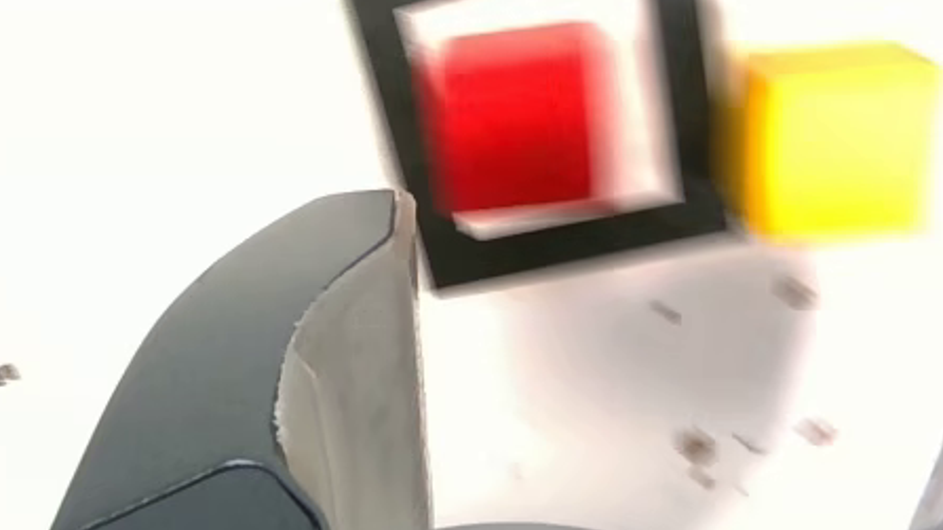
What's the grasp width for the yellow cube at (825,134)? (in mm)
I'd estimate 56 mm.

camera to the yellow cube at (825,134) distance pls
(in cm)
Maybe 18.9 cm.

